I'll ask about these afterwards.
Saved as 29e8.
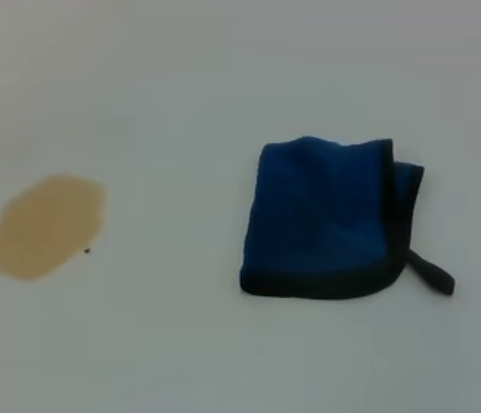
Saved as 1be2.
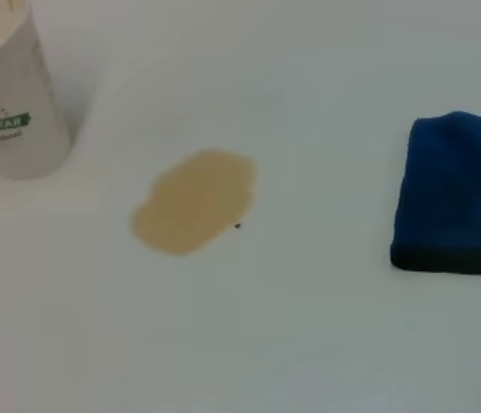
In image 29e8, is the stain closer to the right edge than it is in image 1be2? No.
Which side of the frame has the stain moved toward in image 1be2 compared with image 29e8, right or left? Right.
